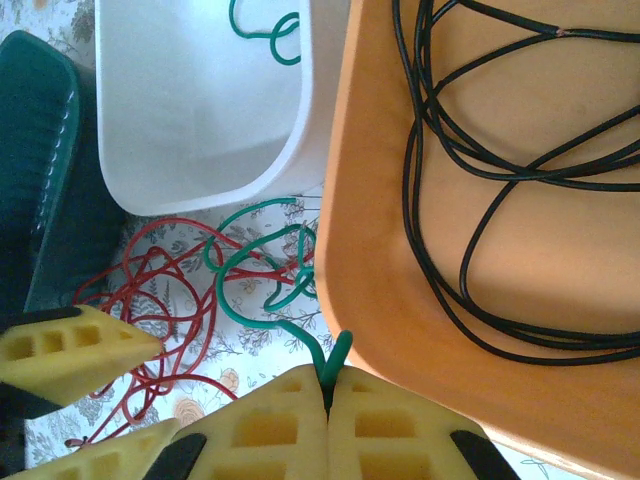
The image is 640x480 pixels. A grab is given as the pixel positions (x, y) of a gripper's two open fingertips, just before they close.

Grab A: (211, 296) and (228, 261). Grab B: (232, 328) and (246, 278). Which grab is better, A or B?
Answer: B

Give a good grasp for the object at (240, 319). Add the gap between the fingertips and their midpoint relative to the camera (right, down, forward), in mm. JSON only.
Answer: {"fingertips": [[232, 323], [253, 290]], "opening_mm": 30, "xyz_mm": [-53, 45, 259]}

